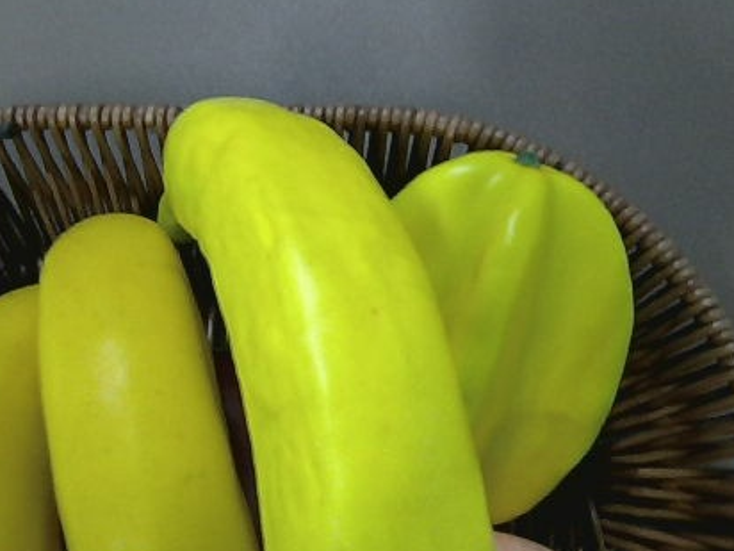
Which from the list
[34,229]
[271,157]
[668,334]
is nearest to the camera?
[271,157]

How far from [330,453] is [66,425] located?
81 mm

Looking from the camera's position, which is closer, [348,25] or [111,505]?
[111,505]

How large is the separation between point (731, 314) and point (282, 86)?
16.2cm

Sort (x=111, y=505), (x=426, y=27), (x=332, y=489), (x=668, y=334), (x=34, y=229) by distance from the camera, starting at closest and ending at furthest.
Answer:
(x=332, y=489) → (x=111, y=505) → (x=668, y=334) → (x=34, y=229) → (x=426, y=27)

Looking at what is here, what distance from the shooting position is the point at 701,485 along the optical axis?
22.8 cm

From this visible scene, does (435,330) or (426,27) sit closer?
(435,330)

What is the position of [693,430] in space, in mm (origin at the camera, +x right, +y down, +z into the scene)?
(91, 43, 231)

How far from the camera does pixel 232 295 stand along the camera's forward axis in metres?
0.120

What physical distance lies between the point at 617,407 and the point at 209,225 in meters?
0.157

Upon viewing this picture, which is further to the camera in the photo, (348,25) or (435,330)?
(348,25)

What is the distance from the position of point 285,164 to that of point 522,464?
0.119m

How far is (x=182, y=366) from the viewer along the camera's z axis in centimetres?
17.0

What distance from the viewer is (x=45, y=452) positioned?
0.185m

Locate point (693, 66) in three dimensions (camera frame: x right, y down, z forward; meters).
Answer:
(0.105, -0.067, 0.273)

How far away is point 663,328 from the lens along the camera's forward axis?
0.757 ft

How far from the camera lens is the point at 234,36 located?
282 millimetres

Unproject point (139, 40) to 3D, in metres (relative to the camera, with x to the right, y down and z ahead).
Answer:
(-0.078, -0.081, 0.284)

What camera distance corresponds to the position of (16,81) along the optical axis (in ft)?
0.932

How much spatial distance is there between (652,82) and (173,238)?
166 mm

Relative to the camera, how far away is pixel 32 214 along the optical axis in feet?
0.841

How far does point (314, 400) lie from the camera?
0.351 feet

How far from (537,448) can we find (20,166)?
6.74 inches
